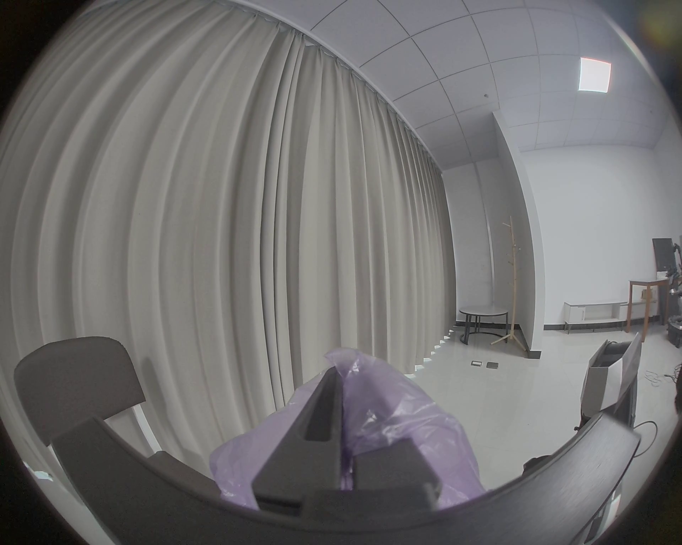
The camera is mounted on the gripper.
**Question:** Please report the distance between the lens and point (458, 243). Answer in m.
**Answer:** 2.81 meters.

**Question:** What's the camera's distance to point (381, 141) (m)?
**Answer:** 1.37 meters.

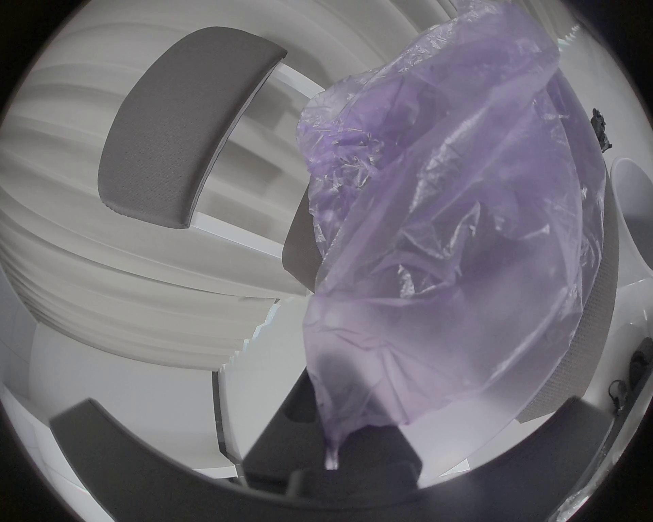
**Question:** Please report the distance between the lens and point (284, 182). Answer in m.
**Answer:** 0.52 meters.

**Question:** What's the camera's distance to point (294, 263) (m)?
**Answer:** 0.27 meters.

